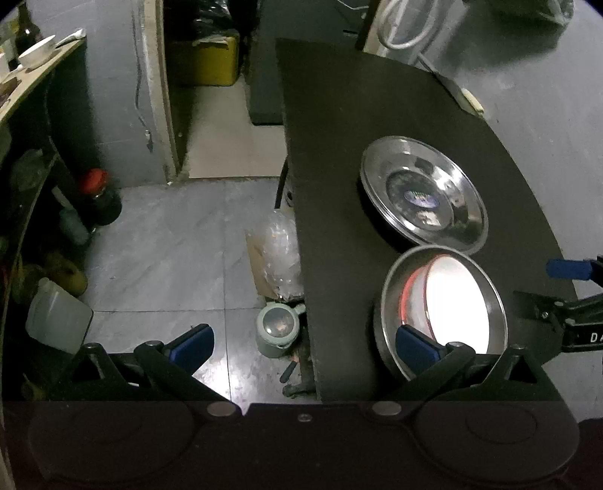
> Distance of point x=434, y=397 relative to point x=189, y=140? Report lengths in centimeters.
149.1 centimeters
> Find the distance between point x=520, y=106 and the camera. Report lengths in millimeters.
393 millimeters
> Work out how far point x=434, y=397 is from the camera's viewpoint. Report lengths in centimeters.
6.3 centimeters
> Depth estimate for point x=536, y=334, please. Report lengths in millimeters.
255 millimeters
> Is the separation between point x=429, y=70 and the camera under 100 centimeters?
Yep
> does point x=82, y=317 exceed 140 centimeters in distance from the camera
Nope
